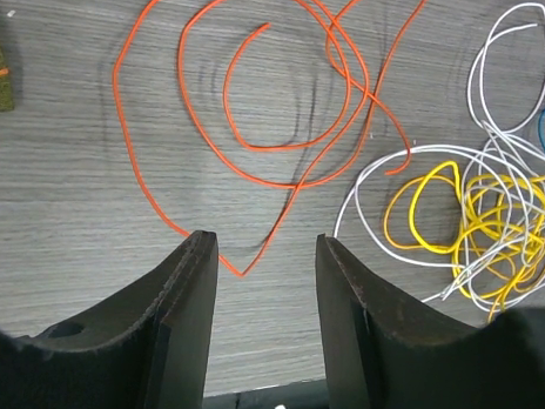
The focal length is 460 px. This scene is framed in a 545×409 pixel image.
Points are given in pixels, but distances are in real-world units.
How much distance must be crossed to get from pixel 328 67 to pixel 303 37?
0.023m

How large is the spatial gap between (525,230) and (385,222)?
12.9cm

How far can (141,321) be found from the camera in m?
0.076

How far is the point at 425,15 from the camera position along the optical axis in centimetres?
27.8

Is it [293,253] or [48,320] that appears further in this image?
[293,253]

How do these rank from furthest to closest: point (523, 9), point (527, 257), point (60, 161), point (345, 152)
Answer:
point (527, 257) → point (523, 9) → point (345, 152) → point (60, 161)

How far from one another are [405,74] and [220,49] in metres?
0.120

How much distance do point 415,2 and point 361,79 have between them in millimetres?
57

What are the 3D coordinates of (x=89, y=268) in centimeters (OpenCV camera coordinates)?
(-9.7, 3.4, 24.6)

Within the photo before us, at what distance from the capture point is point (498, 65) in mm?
310

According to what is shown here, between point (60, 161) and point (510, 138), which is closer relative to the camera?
point (60, 161)

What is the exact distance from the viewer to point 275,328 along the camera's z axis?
302 millimetres

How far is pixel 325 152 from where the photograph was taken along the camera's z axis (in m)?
0.279

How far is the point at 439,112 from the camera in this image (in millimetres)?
302

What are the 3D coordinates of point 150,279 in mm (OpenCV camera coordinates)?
(-26, 16, 100)

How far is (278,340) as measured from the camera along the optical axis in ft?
1.003

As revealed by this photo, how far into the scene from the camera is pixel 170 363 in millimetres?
81
